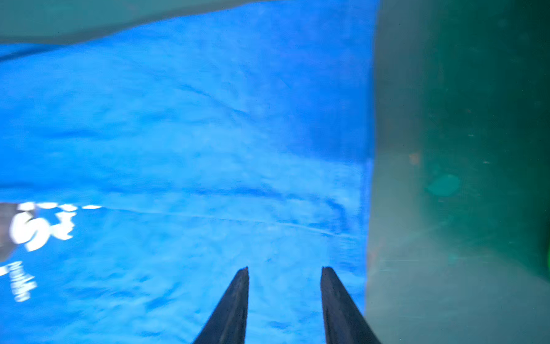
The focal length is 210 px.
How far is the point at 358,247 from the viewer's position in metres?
0.16

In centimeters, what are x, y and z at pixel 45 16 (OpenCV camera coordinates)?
(-16.6, -10.5, 15.1)

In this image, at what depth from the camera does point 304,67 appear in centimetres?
13.8

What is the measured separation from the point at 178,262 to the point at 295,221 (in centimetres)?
10.4

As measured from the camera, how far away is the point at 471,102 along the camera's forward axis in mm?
132

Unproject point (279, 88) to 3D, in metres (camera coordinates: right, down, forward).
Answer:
(0.003, -0.054, 0.142)

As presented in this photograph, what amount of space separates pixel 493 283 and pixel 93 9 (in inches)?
13.65

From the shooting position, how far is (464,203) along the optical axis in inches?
5.71

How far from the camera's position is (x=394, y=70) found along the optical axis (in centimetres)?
13.3

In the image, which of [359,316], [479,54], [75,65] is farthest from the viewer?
[75,65]

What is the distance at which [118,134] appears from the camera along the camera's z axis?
16.1 cm

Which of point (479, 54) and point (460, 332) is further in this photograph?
point (460, 332)

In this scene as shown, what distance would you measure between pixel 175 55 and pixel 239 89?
0.164ft

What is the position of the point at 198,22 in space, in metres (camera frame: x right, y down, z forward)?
(-0.052, -0.096, 0.139)

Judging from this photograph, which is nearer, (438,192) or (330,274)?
(330,274)

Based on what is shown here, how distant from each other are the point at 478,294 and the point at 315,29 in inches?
8.63

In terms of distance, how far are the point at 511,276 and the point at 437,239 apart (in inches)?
2.36

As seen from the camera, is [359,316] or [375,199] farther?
[375,199]

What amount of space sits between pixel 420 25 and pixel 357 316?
159 millimetres

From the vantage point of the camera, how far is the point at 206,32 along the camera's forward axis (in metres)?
0.14

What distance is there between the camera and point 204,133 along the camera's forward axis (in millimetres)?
154

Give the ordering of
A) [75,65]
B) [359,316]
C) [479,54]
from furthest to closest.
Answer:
[75,65]
[479,54]
[359,316]

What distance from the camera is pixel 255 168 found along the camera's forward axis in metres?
0.15
